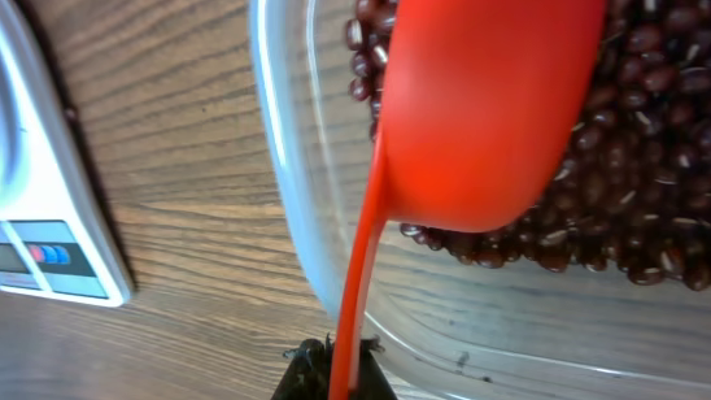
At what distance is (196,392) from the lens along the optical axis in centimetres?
26.9

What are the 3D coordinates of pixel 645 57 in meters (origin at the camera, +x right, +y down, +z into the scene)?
(0.064, -0.031, 0.094)

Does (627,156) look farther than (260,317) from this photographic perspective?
No

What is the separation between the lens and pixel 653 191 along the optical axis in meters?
0.10

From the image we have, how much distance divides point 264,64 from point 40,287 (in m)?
0.29

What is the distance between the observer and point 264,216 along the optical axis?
0.20 metres

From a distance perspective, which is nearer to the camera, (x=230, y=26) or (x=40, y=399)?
(x=230, y=26)

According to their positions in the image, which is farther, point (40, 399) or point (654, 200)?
point (40, 399)

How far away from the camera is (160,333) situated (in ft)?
0.86

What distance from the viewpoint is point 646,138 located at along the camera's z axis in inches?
3.89

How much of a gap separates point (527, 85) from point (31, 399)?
518 mm

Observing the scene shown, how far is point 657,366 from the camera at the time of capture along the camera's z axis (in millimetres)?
143

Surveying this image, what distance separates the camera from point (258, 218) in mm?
196

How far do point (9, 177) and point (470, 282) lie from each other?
0.25 meters

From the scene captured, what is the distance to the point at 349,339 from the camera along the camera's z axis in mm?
72

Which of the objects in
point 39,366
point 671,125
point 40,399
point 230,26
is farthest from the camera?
point 40,399

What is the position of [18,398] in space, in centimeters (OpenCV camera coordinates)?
(-34.4, 20.2, 41.2)

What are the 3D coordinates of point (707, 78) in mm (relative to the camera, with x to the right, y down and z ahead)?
(75, -26, 92)

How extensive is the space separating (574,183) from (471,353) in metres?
0.09

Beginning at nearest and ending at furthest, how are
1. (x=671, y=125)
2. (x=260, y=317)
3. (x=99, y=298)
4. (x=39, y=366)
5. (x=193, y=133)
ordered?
(x=671, y=125), (x=193, y=133), (x=260, y=317), (x=99, y=298), (x=39, y=366)

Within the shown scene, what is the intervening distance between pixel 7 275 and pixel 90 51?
0.638 ft

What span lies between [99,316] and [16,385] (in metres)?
0.22

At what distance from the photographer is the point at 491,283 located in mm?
159
